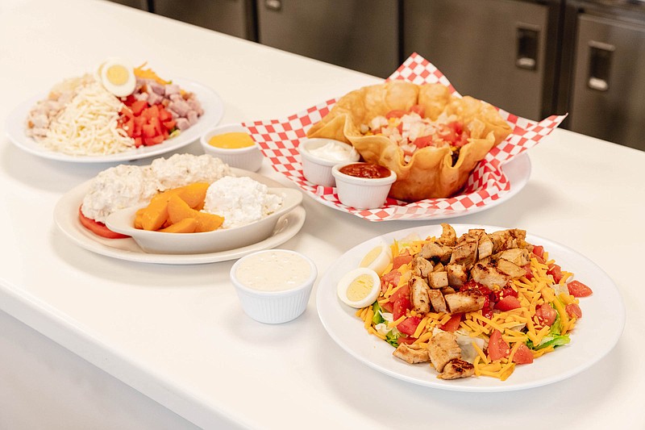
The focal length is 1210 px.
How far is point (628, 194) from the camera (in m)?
1.323
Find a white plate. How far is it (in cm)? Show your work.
Position in the image: (524, 377)
Edge pixels: (321, 319), (623, 326)
Size in pixels = sqrt((623 - 321)^2 + (326 - 319)^2) = 302 px
True size ≈ 26.0 cm
Depth = focal length * true size / size in pixels = 1210 * 26.0 / 302 = 104.2 cm
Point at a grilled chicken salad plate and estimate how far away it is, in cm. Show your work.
Position in the image: (464, 304)
Edge pixels: (317, 297), (624, 321)
Size in pixels = sqrt((624 - 317)^2 + (321 - 297)^2) = 308 px
True size ≈ 26.8 cm
Depth = focal length * true size / size in pixels = 1210 * 26.8 / 308 = 105.3 cm
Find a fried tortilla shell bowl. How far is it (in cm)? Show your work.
Position in the image: (425, 160)
Edge pixels: (322, 119), (499, 142)
Size in pixels = sqrt((499 - 322)^2 + (142 - 119)^2) = 178 px
True size ≈ 19.4 cm
Depth = focal length * true size / size in pixels = 1210 * 19.4 / 178 = 131.9 cm
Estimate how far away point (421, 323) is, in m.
1.044
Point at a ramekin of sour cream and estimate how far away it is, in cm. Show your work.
Position in the image: (273, 284)
Edge pixels: (235, 287), (314, 281)
Size in pixels = sqrt((314 - 235)^2 + (287 - 281)^2) = 79 px
True size ≈ 7.3 cm
Depth = focal length * true size / size in pixels = 1210 * 7.3 / 79 = 111.8 cm
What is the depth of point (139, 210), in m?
1.225
